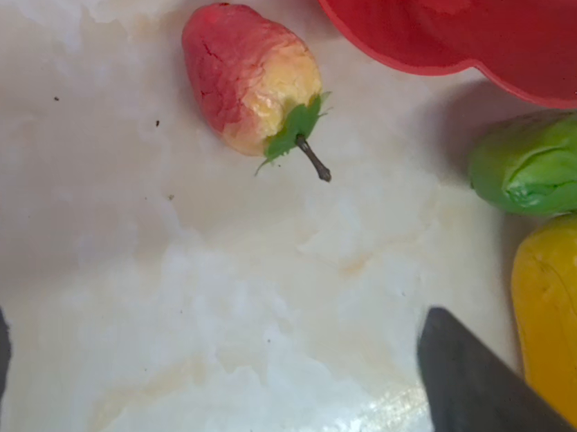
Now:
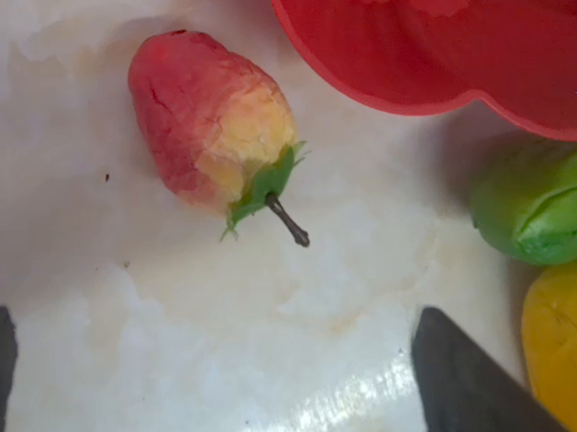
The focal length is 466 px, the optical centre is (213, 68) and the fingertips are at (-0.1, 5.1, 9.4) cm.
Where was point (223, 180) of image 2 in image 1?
[263, 114]
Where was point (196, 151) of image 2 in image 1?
[243, 88]
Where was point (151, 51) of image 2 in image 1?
[202, 16]
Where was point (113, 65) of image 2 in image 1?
[166, 31]
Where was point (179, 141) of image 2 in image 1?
[229, 81]
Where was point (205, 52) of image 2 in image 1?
[249, 17]
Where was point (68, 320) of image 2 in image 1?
[121, 238]
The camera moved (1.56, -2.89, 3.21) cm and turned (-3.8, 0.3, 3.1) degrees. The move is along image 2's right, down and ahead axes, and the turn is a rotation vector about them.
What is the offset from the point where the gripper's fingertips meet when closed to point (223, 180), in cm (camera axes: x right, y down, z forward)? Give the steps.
In image 1: (263, 114)
Lens distortion: small
Corrected for the turn = (263, 114) rotated by (3.8, -0.3, -3.1) degrees = (262, 80)
Shift in y = 80 - 180 = -100 px
Pixels from centre = 80 - 68 = 12 px
Depth = (focal length × move down - pixels from centre × move ahead) / shift = (466 × (-2.89) - 12 × 3.21) / (-100) = (-1346.74 - 38.52) / (-100) = -1385.26 / (-100) = 13.9 cm
Right of the camera ≈ 0.3 cm
Down from the camera ≈ 3.1 cm
From the fingertips = (right, down, depth) - fingertips = (0.3, 3.1, 13.9) - (-0.1, 5.1, 9.4) = (0.4, -2.0, 4.5) cm
Would closing now pinch that exact spot? no
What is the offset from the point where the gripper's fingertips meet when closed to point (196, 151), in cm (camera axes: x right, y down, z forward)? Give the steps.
In image 1: (243, 88)
Lens distortion: small
Corrected for the turn = (243, 88) rotated by (3.8, -0.3, -3.1) degrees = (241, 56)
Shift in y = 56 - 151 = -95 px
Pixels from centre = 56 - 68 = -12 px
Depth = (focal length × move down - pixels from centre × move ahead) / shift = (466 × (-2.89) - (-12) × 3.21) / (-95) = (-1346.74 - (-38.52)) / (-95) = -1308.22 / (-95) = 13.8 cm
Right of the camera ≈ -0.5 cm
Down from the camera ≈ 2.3 cm
From the fingertips = (right, down, depth) - fingertips = (-0.5, 2.3, 13.8) - (-0.1, 5.1, 9.4) = (-0.4, -2.8, 4.4) cm
Would closing now pinch that exact spot? no
